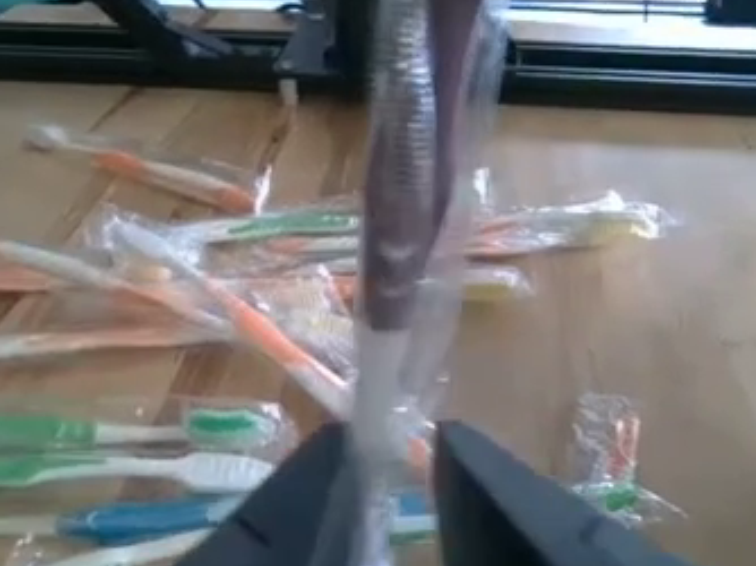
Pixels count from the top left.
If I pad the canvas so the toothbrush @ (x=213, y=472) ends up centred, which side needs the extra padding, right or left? left
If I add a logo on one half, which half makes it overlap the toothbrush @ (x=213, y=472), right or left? left
